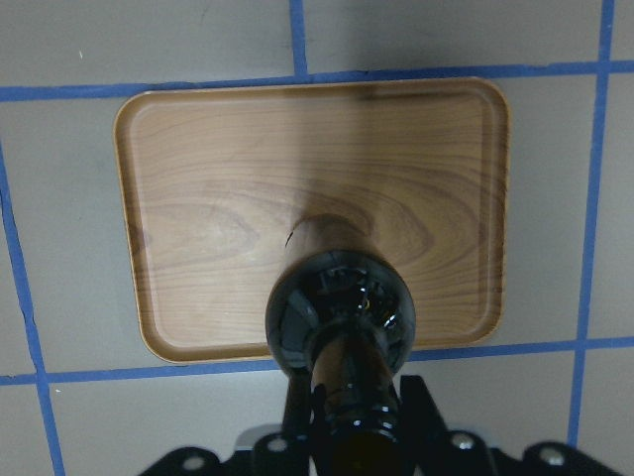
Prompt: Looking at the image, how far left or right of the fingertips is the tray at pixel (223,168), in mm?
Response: 89 to the left

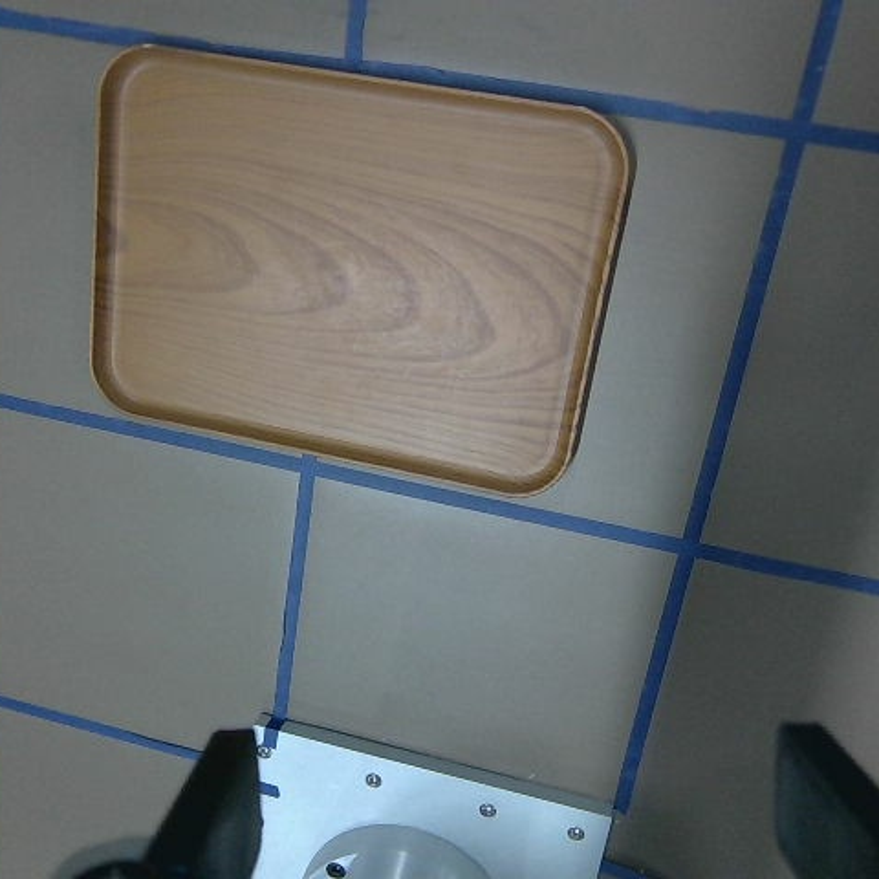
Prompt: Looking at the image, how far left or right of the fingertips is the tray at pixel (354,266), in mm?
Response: 67 to the left

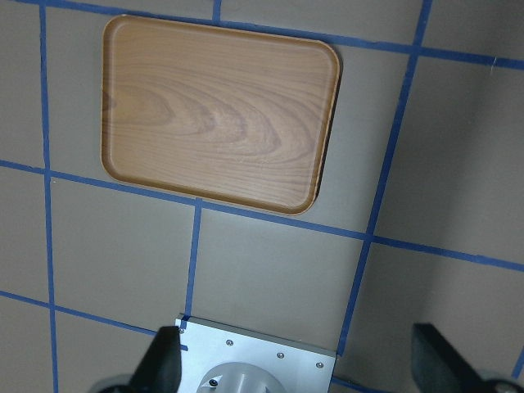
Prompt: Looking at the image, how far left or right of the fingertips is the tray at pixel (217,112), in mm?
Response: 74 to the left

